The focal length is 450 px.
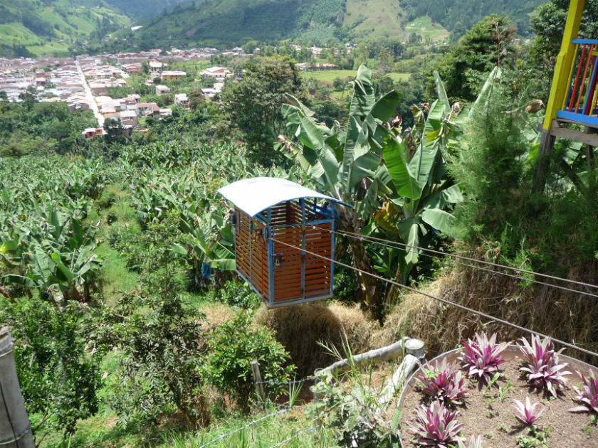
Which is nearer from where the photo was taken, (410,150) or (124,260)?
(410,150)

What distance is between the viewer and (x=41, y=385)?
5215 mm

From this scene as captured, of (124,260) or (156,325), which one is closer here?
(156,325)

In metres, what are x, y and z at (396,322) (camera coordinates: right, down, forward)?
(1.62, 1.63, 7.46)

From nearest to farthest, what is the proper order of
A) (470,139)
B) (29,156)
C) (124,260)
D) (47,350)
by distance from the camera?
(47,350)
(470,139)
(124,260)
(29,156)

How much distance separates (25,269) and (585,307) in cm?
1435

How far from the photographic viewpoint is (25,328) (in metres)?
5.53

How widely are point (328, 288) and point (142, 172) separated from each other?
1979cm

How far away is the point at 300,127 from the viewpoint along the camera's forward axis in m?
8.62

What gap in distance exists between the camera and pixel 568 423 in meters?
3.87

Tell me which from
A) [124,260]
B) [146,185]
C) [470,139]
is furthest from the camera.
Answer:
[146,185]

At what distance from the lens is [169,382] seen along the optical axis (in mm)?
6004

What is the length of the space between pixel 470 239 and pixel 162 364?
465 centimetres

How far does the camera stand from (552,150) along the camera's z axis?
243 inches

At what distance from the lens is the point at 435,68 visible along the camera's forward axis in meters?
24.9

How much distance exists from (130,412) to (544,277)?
5.54 meters

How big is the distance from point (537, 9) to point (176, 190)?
52.8 feet

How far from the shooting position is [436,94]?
2241 centimetres

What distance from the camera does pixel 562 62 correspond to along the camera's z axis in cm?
575

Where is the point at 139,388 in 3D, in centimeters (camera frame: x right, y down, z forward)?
(-194, 200, 546)

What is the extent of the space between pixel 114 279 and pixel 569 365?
1395 centimetres

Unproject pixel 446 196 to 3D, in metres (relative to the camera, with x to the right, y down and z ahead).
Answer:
(2.52, -0.47, 7.70)

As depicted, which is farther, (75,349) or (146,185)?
(146,185)
